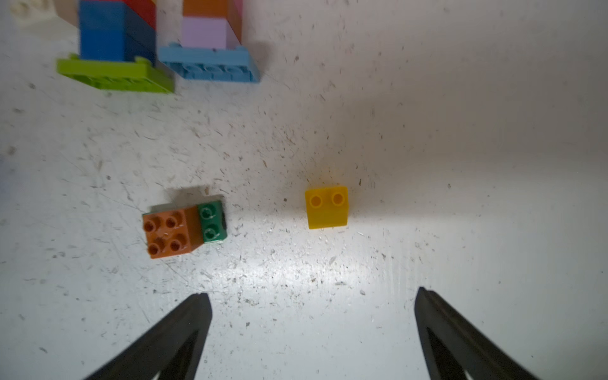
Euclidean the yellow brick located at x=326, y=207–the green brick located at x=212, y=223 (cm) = 9.6
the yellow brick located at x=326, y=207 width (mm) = 32
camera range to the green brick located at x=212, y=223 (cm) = 17.6
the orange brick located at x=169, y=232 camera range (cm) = 15.7
